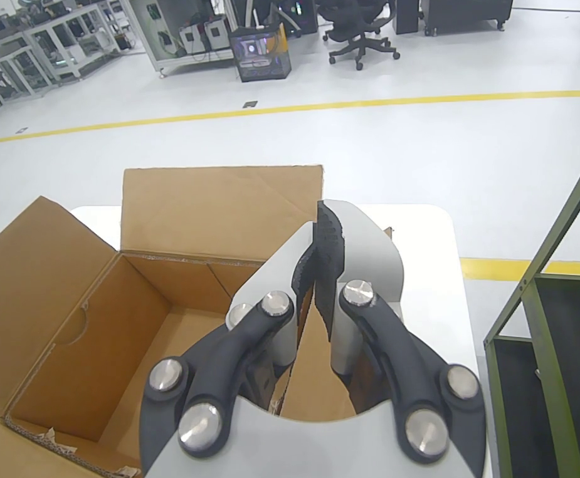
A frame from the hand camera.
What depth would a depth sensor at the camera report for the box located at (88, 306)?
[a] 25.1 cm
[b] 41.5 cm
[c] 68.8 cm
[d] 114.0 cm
[b]
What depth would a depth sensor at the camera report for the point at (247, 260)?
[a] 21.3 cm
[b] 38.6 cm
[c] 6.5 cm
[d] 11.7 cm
[b]
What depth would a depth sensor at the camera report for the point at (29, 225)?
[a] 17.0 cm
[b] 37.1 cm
[b]
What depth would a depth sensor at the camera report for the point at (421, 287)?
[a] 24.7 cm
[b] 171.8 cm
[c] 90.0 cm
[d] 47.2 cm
[d]
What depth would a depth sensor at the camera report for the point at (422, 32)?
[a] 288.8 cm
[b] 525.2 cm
[a]
